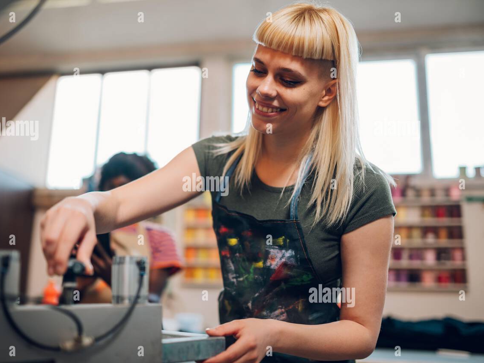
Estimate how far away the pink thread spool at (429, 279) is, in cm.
360.0
